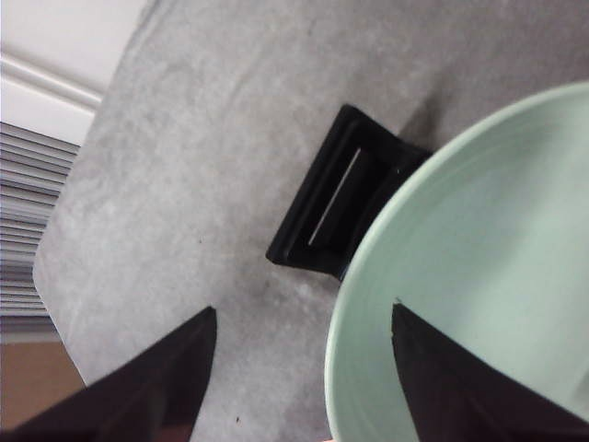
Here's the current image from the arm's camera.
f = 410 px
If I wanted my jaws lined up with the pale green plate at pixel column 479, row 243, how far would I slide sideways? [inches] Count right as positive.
+3.1

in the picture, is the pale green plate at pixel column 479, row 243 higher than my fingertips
yes

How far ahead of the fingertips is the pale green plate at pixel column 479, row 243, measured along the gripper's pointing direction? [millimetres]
64

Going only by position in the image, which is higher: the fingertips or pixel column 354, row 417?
the fingertips

